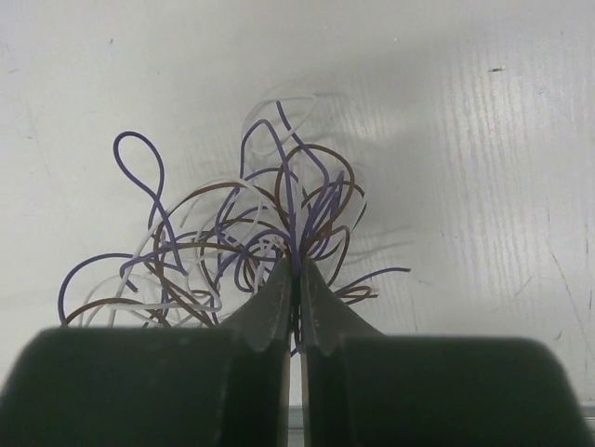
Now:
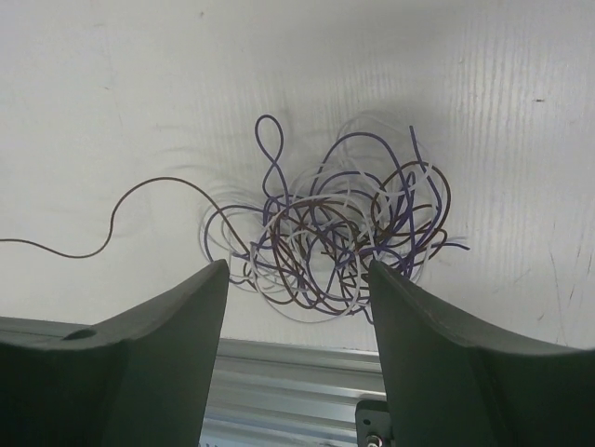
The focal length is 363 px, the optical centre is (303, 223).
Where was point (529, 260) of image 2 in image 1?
[527, 265]
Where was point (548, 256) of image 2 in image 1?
[549, 257]
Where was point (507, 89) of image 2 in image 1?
[457, 65]
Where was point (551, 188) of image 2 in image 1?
[535, 173]
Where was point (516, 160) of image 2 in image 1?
[485, 146]
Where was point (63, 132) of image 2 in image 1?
out of view
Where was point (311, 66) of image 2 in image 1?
[234, 77]
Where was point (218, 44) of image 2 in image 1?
[134, 70]
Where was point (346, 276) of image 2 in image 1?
hidden
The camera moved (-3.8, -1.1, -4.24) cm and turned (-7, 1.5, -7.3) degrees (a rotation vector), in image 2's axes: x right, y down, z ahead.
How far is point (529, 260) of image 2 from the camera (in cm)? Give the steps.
Match in image 1: (527, 265)
Lens distortion: small
With the camera's turn undone = (527, 265) rotated by (7, -1.5, 7.3) degrees = (508, 247)
Parallax in x = 508 − 529 = -21 px
Pixels from centre = 508 − 303 = 205 px
Depth = (focal length × move right − pixels from centre × move ahead) / parallax = (363 × (-3.8) − 205 × (-4.24)) / (-21) = (-1379.4 − (-869.2)) / (-21) = -510.2 / (-21) = 24.3 cm
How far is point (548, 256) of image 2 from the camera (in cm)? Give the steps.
Match in image 1: (549, 257)
Lens distortion: small
With the camera's turn undone = (549, 257) rotated by (7, -1.5, 7.3) degrees = (530, 242)
Parallax in x = 530 − 548 = -18 px
Pixels from centre = 530 − 303 = 227 px
Depth = (focal length × move right − pixels from centre × move ahead) / parallax = (363 × (-3.8) − 227 × (-4.24)) / (-18) = (-1379.4 − (-962.48)) / (-18) = -416.92 / (-18) = 23.2 cm
